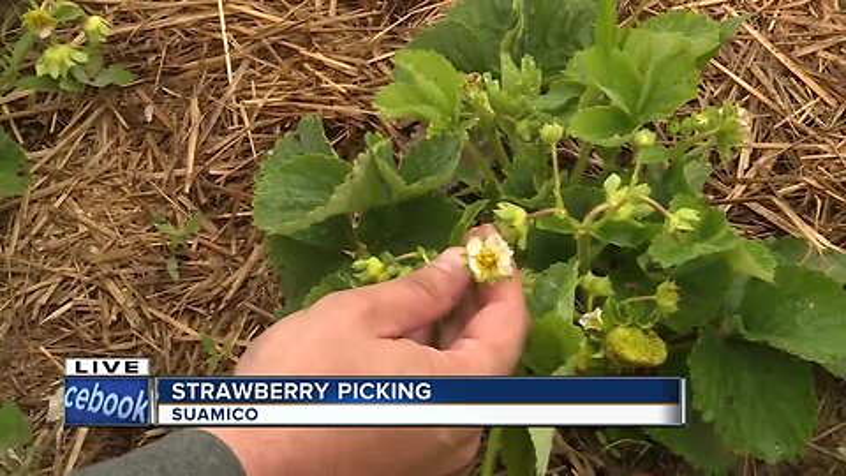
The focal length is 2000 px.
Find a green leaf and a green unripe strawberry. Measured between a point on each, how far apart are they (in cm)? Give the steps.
Green leaf: at (346, 184), depth: about 88.7 cm
Green unripe strawberry: at (635, 348), depth: about 86.9 cm
Offset in the image plane: about 14.5 cm
Depth offset = 88.7 - 86.9 = 1.8 cm
Distance = sqrt(offset in the image plane^2 + depth offset^2) = sqrt(14.5^2 + 1.8^2) = 14.6 cm
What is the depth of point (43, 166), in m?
1.07
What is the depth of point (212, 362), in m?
1.00
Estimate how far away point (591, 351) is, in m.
0.89
